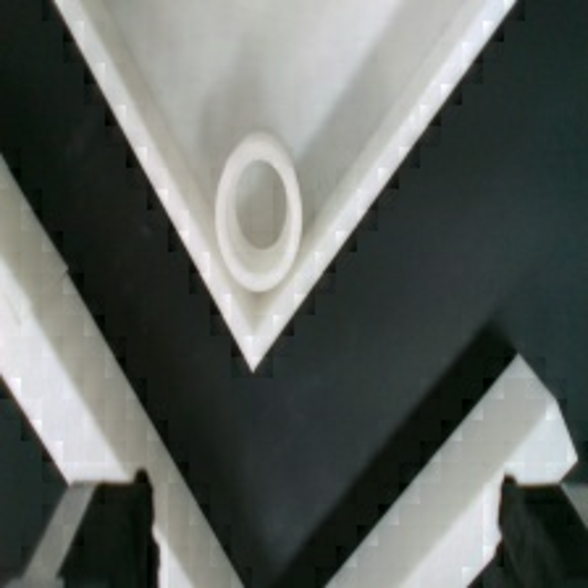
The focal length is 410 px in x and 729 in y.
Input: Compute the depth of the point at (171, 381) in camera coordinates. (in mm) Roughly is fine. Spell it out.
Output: one hundred ninety-six millimetres
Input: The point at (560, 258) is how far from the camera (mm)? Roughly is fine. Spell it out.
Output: one hundred ninety-five millimetres
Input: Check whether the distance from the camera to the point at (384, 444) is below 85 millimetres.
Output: no
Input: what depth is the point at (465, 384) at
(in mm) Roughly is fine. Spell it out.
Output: two hundred three millimetres
